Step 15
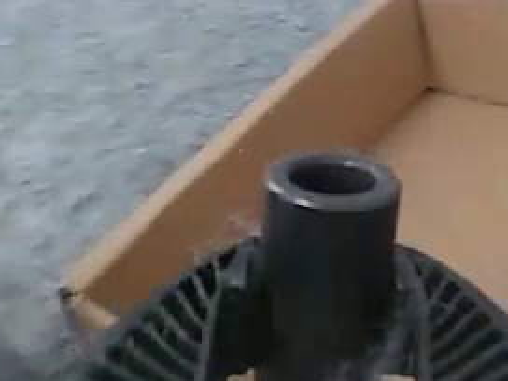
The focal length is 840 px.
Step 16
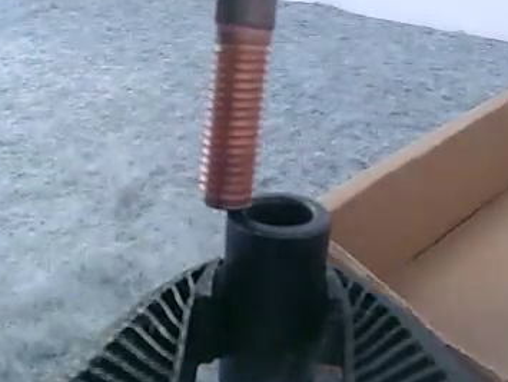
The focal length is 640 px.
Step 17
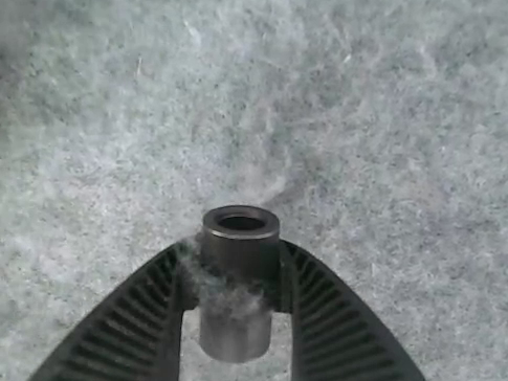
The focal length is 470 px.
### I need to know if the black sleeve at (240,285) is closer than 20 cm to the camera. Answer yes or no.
yes

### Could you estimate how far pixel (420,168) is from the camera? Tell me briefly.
Its depth is about 15.4 cm.

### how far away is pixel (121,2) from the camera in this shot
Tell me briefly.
The depth is 14.9 cm.

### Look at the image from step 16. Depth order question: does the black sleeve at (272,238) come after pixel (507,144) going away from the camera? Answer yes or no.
no

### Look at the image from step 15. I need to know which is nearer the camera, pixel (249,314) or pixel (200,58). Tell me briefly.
Pixel (249,314) is closer to the camera.

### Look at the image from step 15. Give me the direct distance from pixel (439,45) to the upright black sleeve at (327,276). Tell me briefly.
Around 17.8 cm, point to point.

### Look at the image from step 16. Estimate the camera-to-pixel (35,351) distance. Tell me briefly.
It's roughly 19.6 cm from the lens.

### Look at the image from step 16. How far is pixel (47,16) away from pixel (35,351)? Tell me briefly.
roughly 32.0 cm

